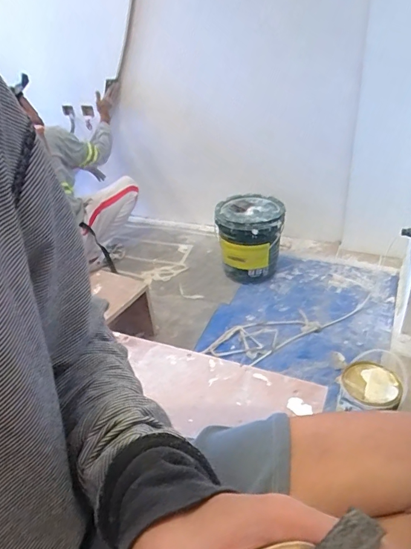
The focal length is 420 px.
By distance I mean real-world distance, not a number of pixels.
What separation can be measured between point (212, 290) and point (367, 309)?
2.069 ft

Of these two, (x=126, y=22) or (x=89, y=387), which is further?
(x=126, y=22)

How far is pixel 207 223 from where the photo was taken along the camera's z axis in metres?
2.230

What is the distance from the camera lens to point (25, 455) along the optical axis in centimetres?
26.4

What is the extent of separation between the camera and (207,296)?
5.813 feet

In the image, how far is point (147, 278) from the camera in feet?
6.404

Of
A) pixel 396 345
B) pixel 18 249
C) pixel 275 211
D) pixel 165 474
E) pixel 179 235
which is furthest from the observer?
pixel 179 235

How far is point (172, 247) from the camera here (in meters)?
2.097

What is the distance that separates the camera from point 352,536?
17.9cm

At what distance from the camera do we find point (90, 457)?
0.277 metres

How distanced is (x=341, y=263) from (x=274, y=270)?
1.163ft

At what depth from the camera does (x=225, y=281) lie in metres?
1.874

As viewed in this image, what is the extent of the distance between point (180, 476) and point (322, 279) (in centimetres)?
170.9

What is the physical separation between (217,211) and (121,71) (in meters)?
0.806

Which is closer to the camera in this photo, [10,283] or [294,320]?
[10,283]

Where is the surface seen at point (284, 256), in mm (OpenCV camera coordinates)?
(373, -82, 1979)

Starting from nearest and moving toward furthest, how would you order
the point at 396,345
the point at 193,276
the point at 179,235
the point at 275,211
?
the point at 396,345 → the point at 275,211 → the point at 193,276 → the point at 179,235

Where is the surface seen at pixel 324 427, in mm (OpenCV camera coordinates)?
(125, 160, 442)

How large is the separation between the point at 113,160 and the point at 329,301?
126.4 cm

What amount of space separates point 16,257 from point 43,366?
73 mm

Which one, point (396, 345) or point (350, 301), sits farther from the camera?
point (350, 301)

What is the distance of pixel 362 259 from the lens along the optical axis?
1.955 m

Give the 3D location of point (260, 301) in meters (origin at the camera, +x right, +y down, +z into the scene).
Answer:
(0.221, 0.110, 1.705)
